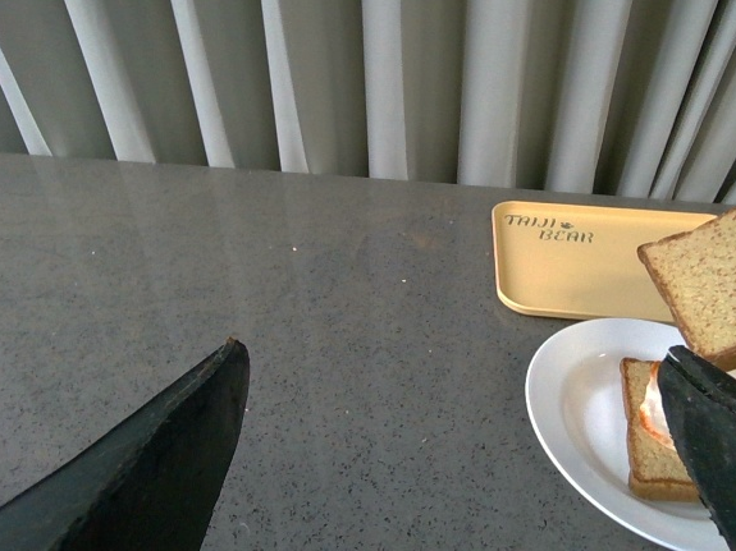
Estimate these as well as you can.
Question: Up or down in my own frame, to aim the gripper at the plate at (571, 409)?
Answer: Down.

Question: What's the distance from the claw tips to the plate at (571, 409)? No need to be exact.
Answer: 317 millimeters.

